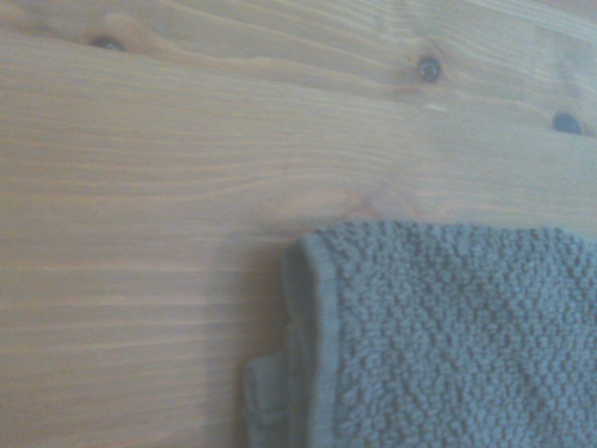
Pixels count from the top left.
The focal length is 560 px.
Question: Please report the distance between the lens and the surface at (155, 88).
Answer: 0.149 m from the camera.

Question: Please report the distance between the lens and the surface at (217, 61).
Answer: 0.160 m from the camera.

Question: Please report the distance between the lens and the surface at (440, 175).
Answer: 0.197 m from the camera.

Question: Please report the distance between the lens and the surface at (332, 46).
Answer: 0.183 m from the camera.

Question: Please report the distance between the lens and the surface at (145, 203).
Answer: 0.142 m from the camera.

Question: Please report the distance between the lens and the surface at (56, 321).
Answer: 0.128 m from the camera.

